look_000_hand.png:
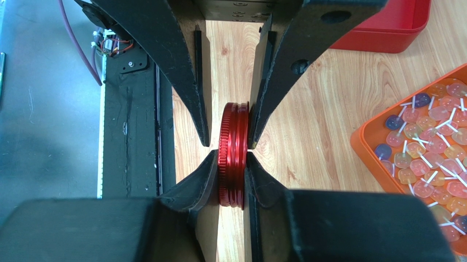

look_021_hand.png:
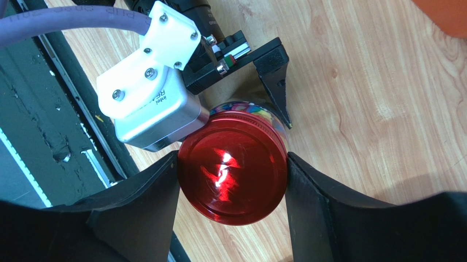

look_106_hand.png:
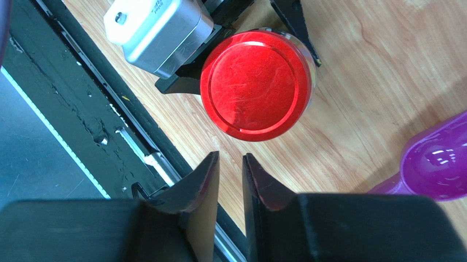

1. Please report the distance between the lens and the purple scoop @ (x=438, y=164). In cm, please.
21.6 cm
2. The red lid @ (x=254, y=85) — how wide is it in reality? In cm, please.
6.2 cm
